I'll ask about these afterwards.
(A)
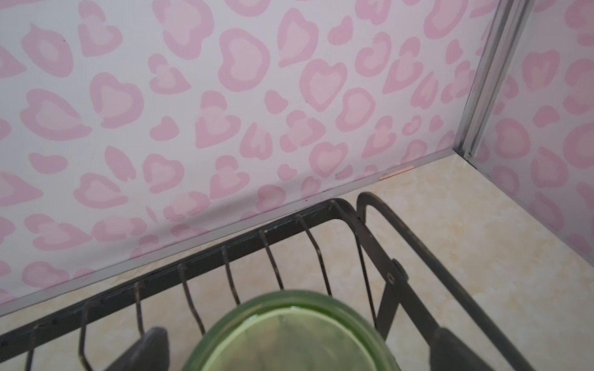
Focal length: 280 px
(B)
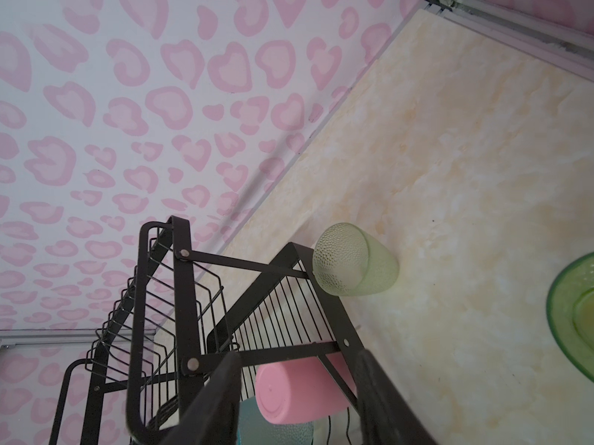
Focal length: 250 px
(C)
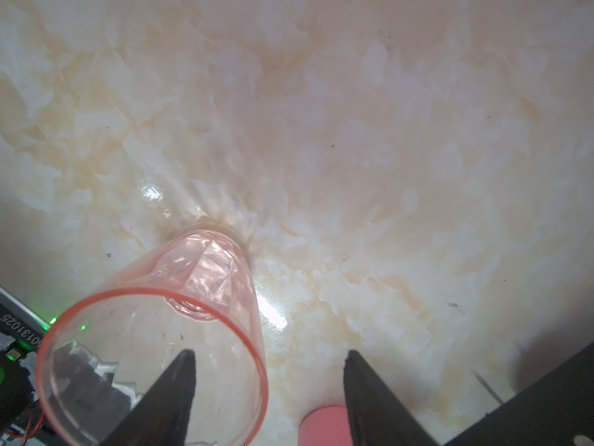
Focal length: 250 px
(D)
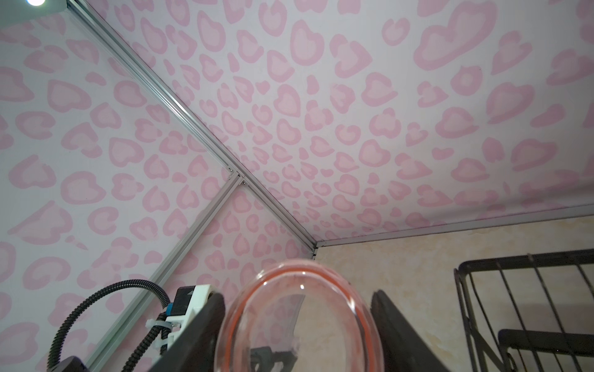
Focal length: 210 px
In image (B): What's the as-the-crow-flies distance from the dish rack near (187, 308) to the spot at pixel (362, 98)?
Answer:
~42 cm
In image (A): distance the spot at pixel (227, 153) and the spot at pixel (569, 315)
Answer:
~49 cm
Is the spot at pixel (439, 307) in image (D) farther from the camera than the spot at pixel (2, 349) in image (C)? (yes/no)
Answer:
yes
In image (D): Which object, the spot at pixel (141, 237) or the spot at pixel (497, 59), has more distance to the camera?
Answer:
the spot at pixel (141, 237)
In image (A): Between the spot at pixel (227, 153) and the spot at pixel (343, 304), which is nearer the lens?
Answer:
the spot at pixel (343, 304)
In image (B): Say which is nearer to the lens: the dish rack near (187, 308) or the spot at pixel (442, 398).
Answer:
the dish rack near (187, 308)
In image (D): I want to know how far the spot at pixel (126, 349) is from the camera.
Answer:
~44 cm
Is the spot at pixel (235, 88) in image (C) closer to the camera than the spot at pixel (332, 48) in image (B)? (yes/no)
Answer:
yes
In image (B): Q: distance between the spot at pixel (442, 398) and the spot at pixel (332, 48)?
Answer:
~50 cm
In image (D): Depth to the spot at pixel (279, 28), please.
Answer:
~40 cm
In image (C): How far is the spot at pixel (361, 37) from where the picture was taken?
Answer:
~15 cm
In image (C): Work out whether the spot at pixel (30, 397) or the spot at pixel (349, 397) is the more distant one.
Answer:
the spot at pixel (30, 397)
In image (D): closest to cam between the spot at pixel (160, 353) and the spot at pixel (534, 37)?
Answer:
the spot at pixel (160, 353)
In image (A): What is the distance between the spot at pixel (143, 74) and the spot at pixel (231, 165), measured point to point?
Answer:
~17 cm
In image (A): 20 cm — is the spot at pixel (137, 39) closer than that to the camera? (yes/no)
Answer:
no
